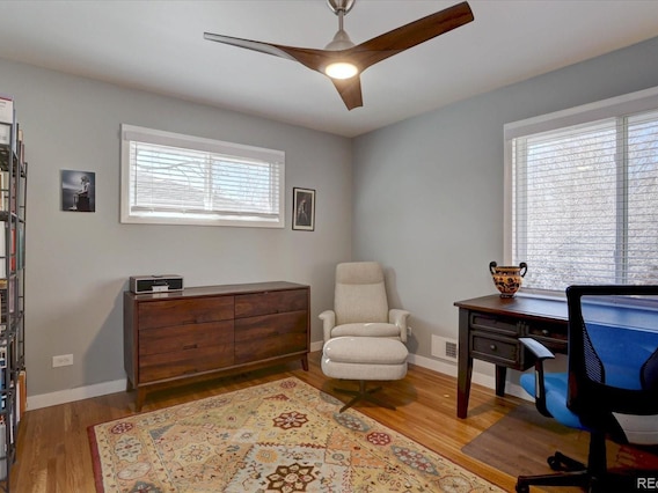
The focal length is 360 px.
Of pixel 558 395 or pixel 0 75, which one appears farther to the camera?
pixel 0 75

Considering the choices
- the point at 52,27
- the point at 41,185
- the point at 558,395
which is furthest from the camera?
the point at 41,185

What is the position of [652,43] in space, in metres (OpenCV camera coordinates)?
(2.06, -1.30, 2.24)

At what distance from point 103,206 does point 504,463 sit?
337cm

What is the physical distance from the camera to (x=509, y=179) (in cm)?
297

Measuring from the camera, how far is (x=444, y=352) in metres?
3.43

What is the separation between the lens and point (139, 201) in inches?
125

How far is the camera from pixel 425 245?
361 centimetres

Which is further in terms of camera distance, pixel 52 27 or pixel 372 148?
pixel 372 148

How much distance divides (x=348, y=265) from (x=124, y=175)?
2.17 meters

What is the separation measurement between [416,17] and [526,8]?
599 millimetres

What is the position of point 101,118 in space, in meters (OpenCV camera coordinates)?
(-1.83, -1.03, 3.00)

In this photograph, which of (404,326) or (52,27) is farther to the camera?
(404,326)

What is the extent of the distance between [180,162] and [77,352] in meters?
1.77

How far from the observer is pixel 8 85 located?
8.78 ft

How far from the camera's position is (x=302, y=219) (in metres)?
4.10

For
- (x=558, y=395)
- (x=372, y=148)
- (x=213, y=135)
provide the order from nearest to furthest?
(x=558, y=395)
(x=213, y=135)
(x=372, y=148)

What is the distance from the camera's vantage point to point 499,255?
302 cm

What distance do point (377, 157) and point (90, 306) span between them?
3.11m

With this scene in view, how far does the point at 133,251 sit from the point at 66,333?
779 millimetres

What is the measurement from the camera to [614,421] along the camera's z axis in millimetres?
1477

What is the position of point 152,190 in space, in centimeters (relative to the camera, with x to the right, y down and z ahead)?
(-153, -49, 322)

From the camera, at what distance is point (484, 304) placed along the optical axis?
2.45m
